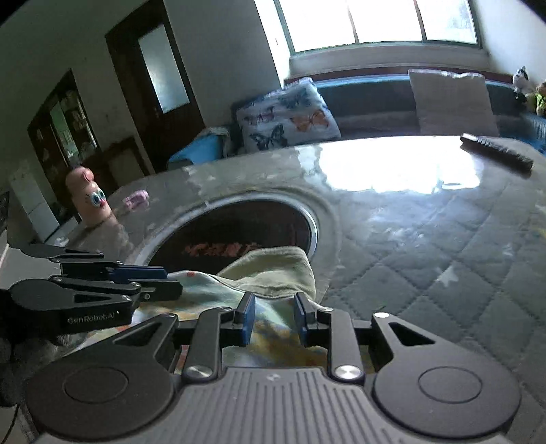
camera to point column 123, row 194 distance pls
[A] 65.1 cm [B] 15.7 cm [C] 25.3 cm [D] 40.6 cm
[A] 65.1 cm
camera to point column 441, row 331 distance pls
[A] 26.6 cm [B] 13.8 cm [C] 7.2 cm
[B] 13.8 cm
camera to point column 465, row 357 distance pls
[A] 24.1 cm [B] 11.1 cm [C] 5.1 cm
[C] 5.1 cm
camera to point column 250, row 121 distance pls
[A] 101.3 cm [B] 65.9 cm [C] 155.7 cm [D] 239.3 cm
[C] 155.7 cm
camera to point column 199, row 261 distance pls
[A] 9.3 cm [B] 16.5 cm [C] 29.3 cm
[C] 29.3 cm
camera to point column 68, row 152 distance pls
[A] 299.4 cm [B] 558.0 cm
[A] 299.4 cm
